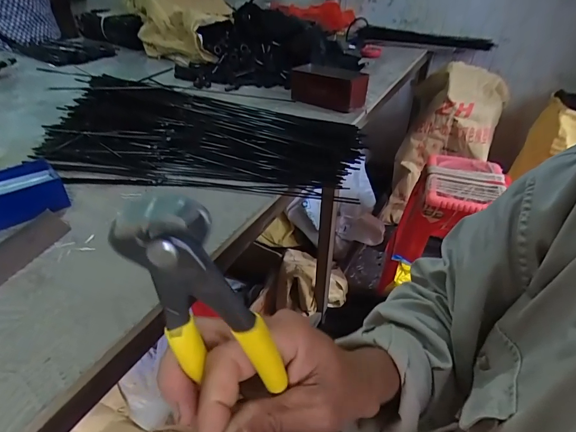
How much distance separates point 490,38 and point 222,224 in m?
1.395

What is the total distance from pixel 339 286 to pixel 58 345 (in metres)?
0.977

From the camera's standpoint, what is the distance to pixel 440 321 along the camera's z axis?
12.17 inches

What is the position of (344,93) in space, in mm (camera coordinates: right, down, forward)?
(128, -277, 806)

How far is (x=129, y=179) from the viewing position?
1.906 ft

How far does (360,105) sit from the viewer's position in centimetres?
83.3

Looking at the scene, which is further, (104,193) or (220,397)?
(104,193)

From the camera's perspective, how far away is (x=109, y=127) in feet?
2.194

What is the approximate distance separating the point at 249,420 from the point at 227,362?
0.025 m

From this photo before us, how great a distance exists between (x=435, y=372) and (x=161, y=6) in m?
1.579

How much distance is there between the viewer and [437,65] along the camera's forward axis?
1366mm

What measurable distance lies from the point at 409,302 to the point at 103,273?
328 millimetres

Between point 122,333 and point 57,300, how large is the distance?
0.091 metres

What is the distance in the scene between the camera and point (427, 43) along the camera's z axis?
137.5cm

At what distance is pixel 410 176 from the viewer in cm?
159.8

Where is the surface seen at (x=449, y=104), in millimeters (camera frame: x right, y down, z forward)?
(604, -417, 1326)

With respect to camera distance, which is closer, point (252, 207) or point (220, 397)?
point (220, 397)

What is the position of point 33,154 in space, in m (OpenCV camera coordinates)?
(-0.468, -0.113, 0.661)

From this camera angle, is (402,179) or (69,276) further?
(402,179)

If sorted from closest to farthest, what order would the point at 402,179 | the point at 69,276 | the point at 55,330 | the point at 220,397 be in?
1. the point at 220,397
2. the point at 55,330
3. the point at 69,276
4. the point at 402,179

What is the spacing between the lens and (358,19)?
118.9 cm

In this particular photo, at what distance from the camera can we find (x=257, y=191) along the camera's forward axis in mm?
550

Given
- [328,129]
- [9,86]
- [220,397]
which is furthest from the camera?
[9,86]
